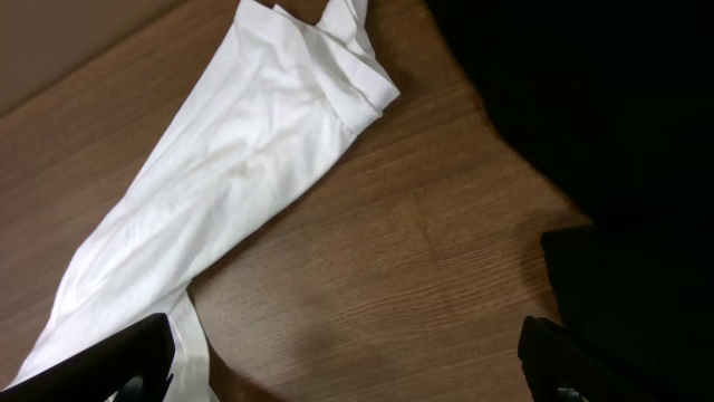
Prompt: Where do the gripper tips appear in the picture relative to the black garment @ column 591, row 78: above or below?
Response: below

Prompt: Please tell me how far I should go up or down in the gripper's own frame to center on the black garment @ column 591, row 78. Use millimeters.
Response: up 43 millimeters

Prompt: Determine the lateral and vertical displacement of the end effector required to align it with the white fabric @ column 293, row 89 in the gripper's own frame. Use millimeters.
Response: left 53 millimeters, up 28 millimeters

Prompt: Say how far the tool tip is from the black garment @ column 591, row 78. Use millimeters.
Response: 266 millimeters

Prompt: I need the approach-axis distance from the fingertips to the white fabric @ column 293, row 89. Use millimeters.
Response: 251 millimeters

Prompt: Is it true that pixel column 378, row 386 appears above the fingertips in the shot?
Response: no

